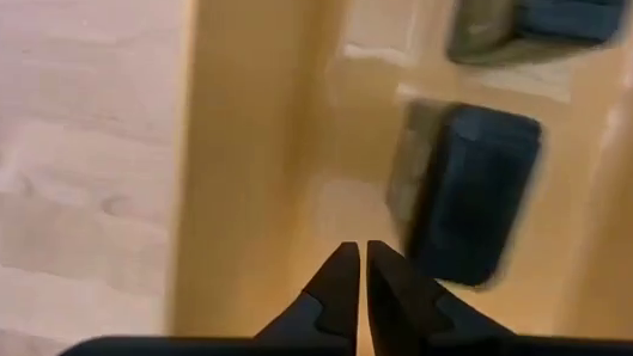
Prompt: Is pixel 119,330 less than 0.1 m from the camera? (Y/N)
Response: N

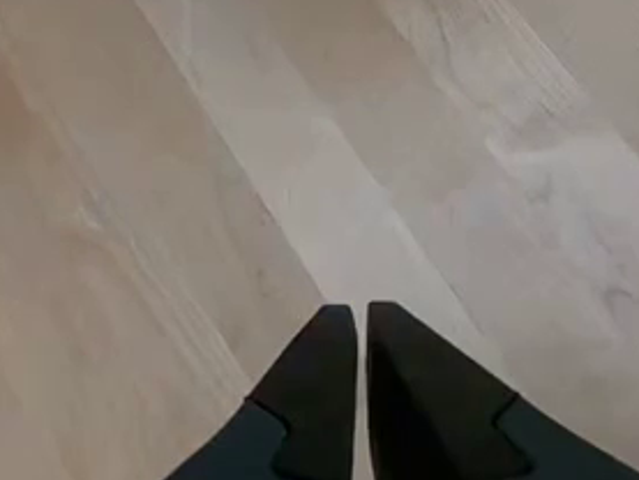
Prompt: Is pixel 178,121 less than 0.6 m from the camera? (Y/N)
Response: Y

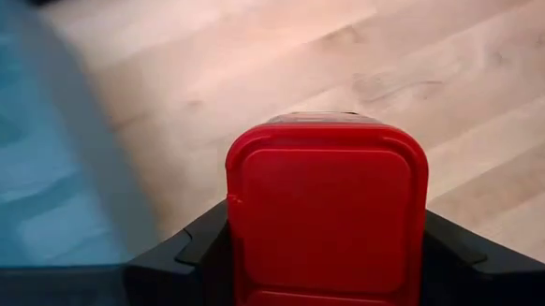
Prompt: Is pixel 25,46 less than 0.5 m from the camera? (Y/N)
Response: Y

